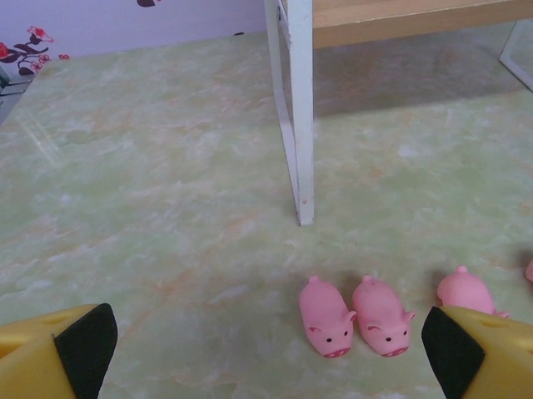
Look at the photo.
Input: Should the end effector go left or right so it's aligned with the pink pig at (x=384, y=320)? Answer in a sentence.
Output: For alignment with the pink pig at (x=384, y=320), the direction of travel is right.
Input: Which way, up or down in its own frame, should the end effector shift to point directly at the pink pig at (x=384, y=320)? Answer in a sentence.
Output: In the gripper frame, pointing straight at the pink pig at (x=384, y=320) requires the gripper to move down.
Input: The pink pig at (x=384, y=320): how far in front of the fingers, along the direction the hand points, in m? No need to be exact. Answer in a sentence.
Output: The fingertips would draw level with the pink pig at (x=384, y=320) after a forward move of 0.07 metres.
